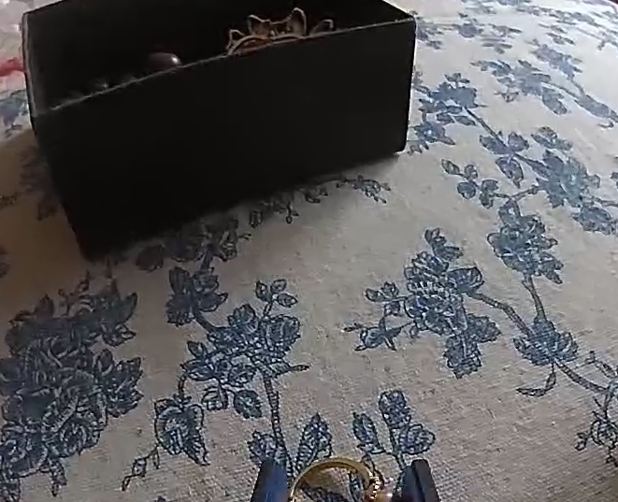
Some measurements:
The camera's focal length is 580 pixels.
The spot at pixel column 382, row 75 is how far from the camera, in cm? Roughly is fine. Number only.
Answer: 19
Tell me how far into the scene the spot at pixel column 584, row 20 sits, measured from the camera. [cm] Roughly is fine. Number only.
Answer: 36
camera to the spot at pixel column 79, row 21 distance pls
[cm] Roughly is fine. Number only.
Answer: 24
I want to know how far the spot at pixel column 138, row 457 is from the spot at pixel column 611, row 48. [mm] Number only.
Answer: 357
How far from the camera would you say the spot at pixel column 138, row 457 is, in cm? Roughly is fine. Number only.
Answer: 13
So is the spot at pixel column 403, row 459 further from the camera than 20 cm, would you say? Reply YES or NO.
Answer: NO
